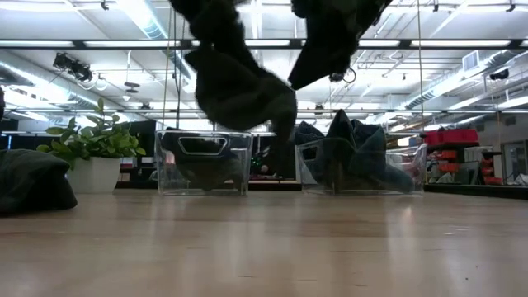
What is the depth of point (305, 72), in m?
0.350
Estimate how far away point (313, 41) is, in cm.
34.4
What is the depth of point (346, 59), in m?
0.421
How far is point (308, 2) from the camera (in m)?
0.303
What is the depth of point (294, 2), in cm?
37.1
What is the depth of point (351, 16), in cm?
27.4
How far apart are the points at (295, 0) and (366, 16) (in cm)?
9.5
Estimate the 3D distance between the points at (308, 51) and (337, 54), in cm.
3.5
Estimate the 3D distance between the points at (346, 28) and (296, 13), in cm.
14.2
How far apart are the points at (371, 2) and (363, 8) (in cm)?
1.2
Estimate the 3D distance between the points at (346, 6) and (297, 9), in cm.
13.4
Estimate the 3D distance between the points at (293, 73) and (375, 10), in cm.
12.8
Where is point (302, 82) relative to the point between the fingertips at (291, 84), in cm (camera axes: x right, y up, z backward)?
1.7, 0.5, -1.0
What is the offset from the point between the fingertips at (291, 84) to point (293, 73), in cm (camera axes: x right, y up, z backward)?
0.0, 0.9, 2.1
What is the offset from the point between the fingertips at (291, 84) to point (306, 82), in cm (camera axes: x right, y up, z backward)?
2.2, 0.6, -0.9
